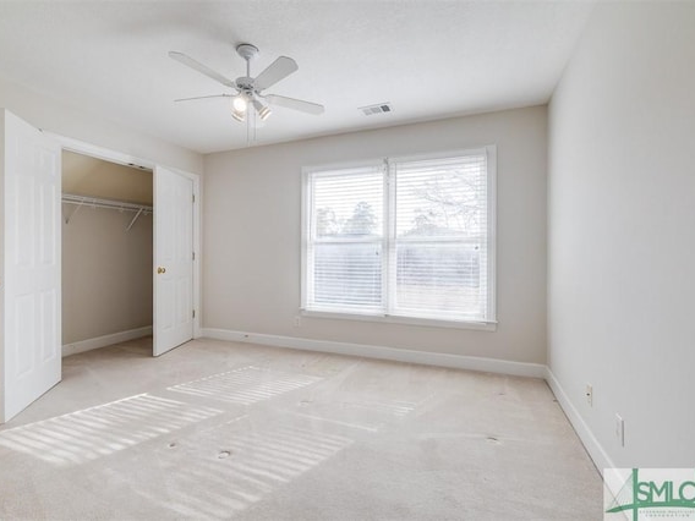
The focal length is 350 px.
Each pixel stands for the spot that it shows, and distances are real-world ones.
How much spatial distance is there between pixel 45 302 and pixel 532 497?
373 centimetres

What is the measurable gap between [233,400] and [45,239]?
2.09 meters

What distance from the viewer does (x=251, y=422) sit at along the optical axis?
7.99ft

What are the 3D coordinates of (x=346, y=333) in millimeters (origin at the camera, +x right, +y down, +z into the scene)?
(-12, 862, 4142)

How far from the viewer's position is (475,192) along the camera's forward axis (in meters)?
3.61

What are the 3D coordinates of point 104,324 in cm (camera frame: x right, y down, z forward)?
(-320, 85, 452)

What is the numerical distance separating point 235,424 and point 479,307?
8.25ft

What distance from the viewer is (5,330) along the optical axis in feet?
7.80

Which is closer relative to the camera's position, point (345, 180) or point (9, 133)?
point (9, 133)

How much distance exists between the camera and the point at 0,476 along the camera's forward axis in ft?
5.85

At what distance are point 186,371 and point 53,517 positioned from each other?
2.02 metres

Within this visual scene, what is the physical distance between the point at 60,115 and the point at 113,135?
0.51 meters

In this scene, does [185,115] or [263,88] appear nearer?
[263,88]

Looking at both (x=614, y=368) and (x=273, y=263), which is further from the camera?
(x=273, y=263)

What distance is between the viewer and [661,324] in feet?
4.49

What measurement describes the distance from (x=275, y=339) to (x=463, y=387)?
2.38 meters

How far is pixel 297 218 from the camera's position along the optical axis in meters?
4.38

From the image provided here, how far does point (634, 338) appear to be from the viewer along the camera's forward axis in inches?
62.2

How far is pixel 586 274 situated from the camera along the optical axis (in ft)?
7.28

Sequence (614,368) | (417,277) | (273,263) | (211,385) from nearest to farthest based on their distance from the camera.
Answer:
(614,368), (211,385), (417,277), (273,263)

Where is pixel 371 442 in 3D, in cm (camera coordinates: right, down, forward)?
(15, 114, 221)

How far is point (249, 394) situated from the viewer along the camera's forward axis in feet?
9.61

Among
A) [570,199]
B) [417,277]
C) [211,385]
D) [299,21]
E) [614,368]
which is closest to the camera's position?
[614,368]
